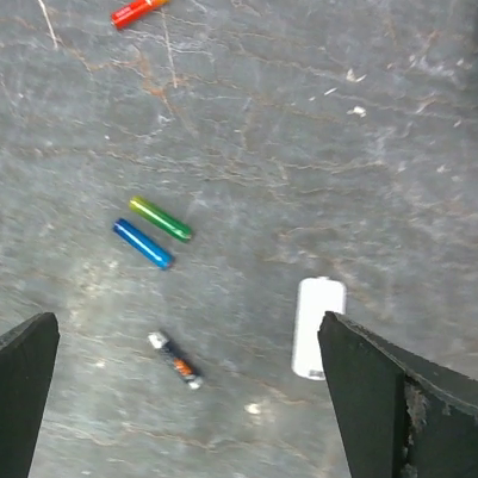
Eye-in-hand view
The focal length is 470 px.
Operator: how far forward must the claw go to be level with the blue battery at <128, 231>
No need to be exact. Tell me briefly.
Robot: 0.12 metres ahead.
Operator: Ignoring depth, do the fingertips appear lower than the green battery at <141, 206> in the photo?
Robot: Yes.
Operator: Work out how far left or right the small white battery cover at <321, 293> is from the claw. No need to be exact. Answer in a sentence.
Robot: It comes to 0.08 metres to the right.
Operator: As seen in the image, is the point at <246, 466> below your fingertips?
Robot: Yes.
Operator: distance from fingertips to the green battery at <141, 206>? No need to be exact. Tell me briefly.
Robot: Around 0.16 metres, I'd say.
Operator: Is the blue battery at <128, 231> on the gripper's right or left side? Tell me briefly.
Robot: Left, as far as I can tell.
